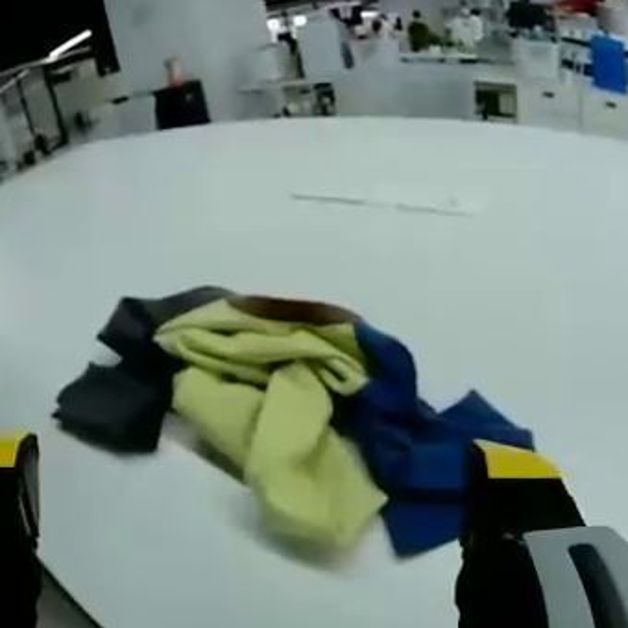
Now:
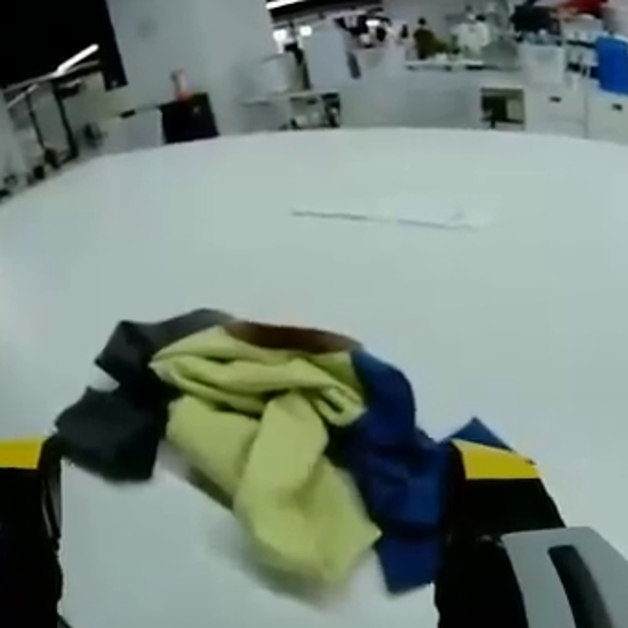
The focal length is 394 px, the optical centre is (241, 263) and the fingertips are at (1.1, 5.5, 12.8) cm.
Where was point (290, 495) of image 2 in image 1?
[300, 461]
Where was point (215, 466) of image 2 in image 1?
[223, 436]
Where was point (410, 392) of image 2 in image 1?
[411, 363]
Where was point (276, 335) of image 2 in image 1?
[279, 308]
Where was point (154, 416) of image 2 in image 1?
[159, 389]
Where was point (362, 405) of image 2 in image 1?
[365, 375]
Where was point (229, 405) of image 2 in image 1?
[235, 376]
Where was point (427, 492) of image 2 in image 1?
[430, 458]
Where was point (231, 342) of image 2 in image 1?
[236, 315]
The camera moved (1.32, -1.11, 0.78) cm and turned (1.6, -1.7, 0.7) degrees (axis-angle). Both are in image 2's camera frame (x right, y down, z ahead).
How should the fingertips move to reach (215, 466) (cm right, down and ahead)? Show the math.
Match in image 1: (223, 436)
Lens distortion: large, but it mostly cancels out here
Without the rotation = (223, 436) rotated by (-1.6, 1.7, -0.7) degrees = (237, 449)
Shift in x = 237 - 215 = 22 px
Pixels from centre = 237 - 241 = -4 px
Depth = (focal length * move right - pixels from centre * move ahead) / shift = (394 * 1.32 - (-4) * 0.78) / 22 = (520.08 - (-3.12)) / 22 = 523.2 / 22 = 23.8 cm
Right of the camera ≈ -1.7 cm
Down from the camera ≈ 13.5 cm
Offset = (right, down, depth) - fingertips = (-1.7, 13.5, 23.8) - (1.1, 5.5, 12.8) = (-2.8, 8.0, 11.0) cm
Would the fingertips close on that exact spot? no
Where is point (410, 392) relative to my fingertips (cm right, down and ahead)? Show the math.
Match in image 1: (411, 363)
Lens distortion: too large to triangulate
Estimated depth ≈ 22.0 cm
Right of the camera ≈ 10.5 cm
Down from the camera ≈ 8.0 cm
Offset = (right, down, depth) - fingertips = (10.5, 8.0, 22.0) - (1.1, 5.5, 12.8) = (9.4, 2.5, 9.2) cm
Would the fingertips close on that exact spot? no
